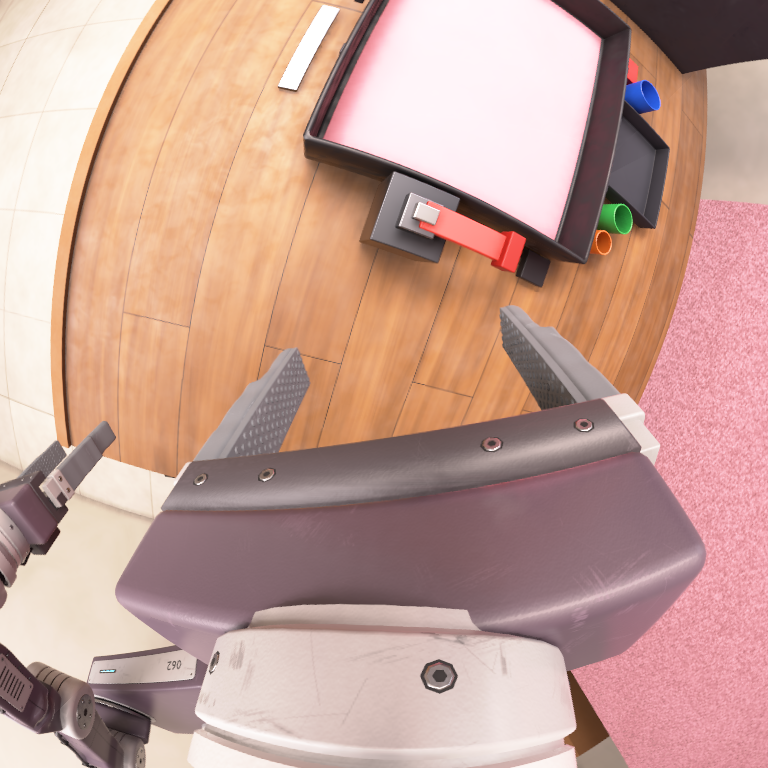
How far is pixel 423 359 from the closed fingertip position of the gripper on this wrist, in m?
0.369

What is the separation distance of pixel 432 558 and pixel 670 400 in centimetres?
101.7

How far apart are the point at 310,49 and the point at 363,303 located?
41.2 cm

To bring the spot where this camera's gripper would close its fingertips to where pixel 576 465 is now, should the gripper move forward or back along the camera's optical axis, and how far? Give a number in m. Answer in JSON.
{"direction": "back", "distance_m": 0.129}

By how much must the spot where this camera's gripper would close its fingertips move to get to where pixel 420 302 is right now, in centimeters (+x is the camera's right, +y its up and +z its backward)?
(4.7, 10.4, -32.9)

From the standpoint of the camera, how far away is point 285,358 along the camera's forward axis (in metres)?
0.175

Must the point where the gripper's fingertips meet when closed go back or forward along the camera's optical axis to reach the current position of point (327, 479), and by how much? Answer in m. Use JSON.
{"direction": "back", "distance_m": 0.115}

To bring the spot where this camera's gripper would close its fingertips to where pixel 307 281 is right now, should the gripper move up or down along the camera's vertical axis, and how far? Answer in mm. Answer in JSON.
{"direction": "up", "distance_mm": 125}

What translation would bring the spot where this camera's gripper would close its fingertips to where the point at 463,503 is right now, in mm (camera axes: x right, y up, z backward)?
(5, -40, 129)

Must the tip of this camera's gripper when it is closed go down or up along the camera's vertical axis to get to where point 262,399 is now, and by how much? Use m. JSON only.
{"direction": "down", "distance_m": 0.027}

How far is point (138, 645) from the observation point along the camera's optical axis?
77.6 cm

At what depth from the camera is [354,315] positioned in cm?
50.0

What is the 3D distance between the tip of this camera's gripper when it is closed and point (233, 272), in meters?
0.364

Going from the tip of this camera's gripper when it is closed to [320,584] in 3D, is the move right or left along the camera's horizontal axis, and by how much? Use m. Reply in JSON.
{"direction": "left", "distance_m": 0.019}

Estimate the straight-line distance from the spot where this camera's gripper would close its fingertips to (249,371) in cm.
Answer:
37.7

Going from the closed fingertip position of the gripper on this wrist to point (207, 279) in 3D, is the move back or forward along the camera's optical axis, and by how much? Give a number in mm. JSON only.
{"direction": "forward", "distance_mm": 249}

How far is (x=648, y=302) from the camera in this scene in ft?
2.010

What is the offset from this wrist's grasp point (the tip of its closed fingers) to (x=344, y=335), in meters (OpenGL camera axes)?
(-0.068, 0.052, -0.323)

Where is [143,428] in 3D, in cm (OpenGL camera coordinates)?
(-41.1, -7.6, -48.7)

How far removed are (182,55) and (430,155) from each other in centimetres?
42.8
